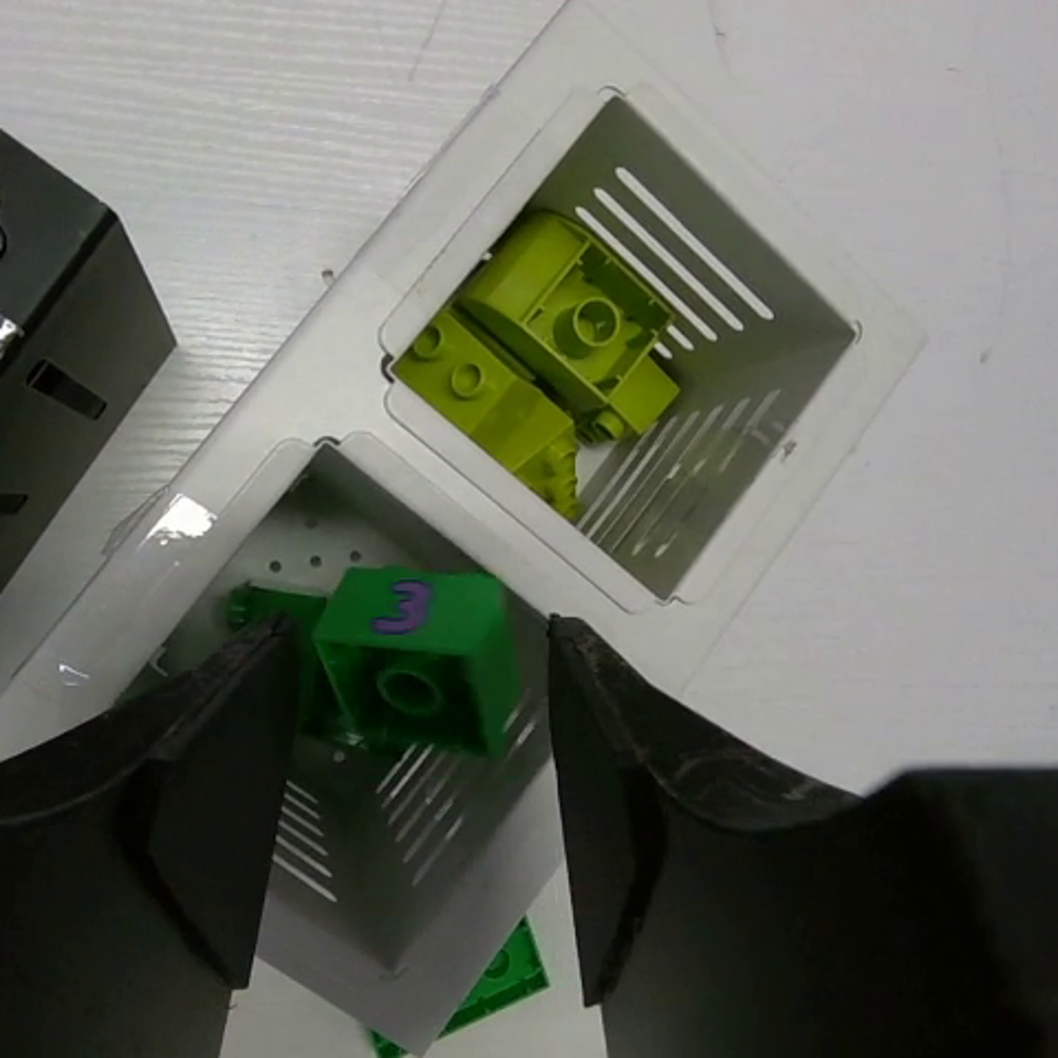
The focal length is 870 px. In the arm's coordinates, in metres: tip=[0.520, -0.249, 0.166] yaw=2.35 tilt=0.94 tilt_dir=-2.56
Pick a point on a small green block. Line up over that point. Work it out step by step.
Small green block: pixel (413, 644)
Going straight down, the gripper lands at: (420, 634)
Gap right in the picture ≈ -0.001 m
Gap up in the picture ≈ -0.001 m
Picture right, in the arm's axes = (cos(yaw), sin(yaw)) = (cos(2.35), sin(2.35)) = (-0.703, 0.711)
Picture up, in the arm's axes = (-sin(yaw), cos(yaw)) = (-0.711, -0.703)
Move = gap right × picture right + gap up × picture up = -0.001 × (-0.703, 0.711) + (-0.001) × (-0.711, -0.703) = (0.001, 0.000) m
Goal = tip + move = (0.520, -0.249) + (0.001, 0.000) = (0.521, -0.249) m
Length of the move = √(0.001² + 0.000²) = 0.001 m
Lined up before moving (within 0.02 m)? 0.001 < 0.02, so yes
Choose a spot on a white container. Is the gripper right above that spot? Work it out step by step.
White container: pixel (413, 860)
Going straight down, the gripper lands at: (420, 634)
Gap right in the picture ≈ 0.007 m
Gap up in the picture ≈ -0.054 m
Picture right, in the arm's axes = (cos(yaw), sin(yaw)) = (cos(2.35), sin(2.35)) = (-0.703, 0.711)
Picture up, in the arm's axes = (-sin(yaw), cos(yaw)) = (-0.711, -0.703)
Move = gap right × picture right + gap up × picture up = 0.007 × (-0.703, 0.711) + (-0.054) × (-0.711, -0.703) = (0.033, 0.043) m
Goal = tip + move = (0.520, -0.249) + (0.033, 0.043) = (0.553, -0.206) m
Length of the move = √(0.033² + 0.043²) = 0.054 m
Lined up (within 0.02 m)? 0.054 ≥ 0.02, so no
